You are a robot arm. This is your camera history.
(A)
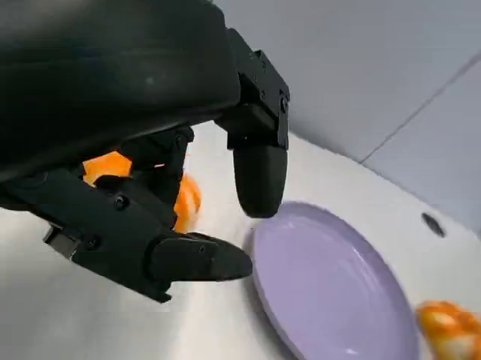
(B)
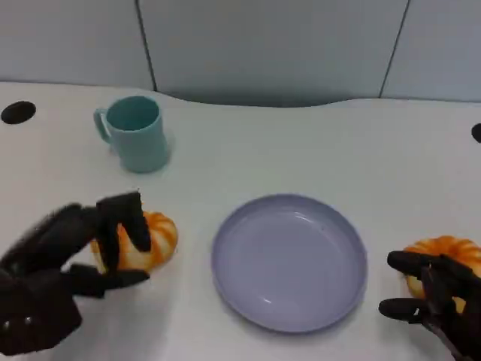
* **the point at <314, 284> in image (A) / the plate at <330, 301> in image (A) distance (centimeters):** 2.2
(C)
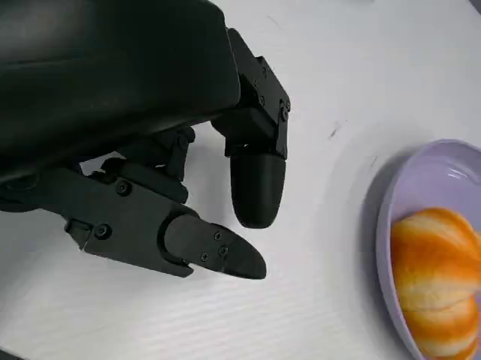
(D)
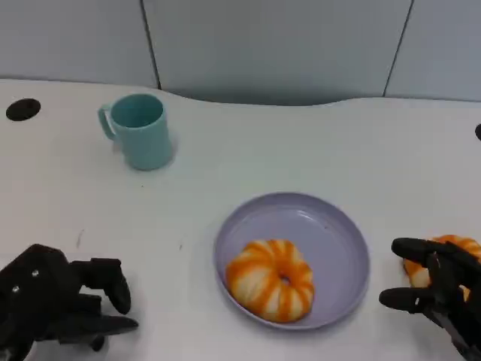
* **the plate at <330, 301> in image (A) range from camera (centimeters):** 29.8
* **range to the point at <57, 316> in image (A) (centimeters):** 18.5
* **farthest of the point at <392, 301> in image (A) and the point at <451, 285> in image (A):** point at <451, 285> in image (A)
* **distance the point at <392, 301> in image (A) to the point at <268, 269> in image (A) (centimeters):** 15.5
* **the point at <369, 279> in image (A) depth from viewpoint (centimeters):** 34.7
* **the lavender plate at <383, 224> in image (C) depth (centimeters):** 21.2
